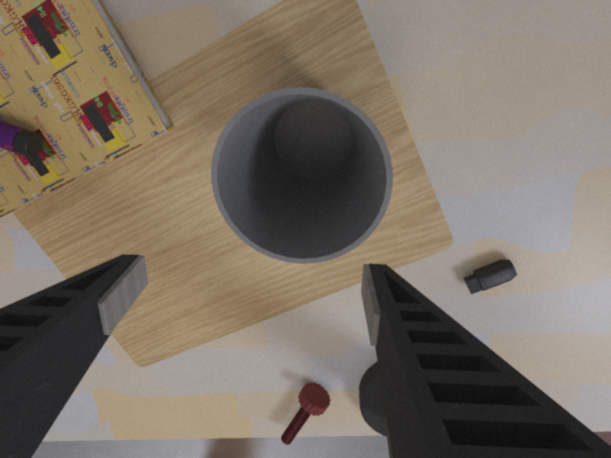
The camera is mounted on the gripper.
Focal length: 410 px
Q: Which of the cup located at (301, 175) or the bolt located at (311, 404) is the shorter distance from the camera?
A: Comparing how far the cup located at (301, 175) and the bolt located at (311, 404) are from the camera, the nearer is the cup.
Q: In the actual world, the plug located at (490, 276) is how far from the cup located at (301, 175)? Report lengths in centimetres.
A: A straight line from the plug located at (490, 276) to the cup located at (301, 175) would be 16.6 cm long.
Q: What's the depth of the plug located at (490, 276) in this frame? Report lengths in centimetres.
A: The plug located at (490, 276) lies at roughly 31.5 cm from the camera.
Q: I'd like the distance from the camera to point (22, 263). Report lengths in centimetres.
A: The picture puts point (22, 263) at a depth of 35.8 cm.
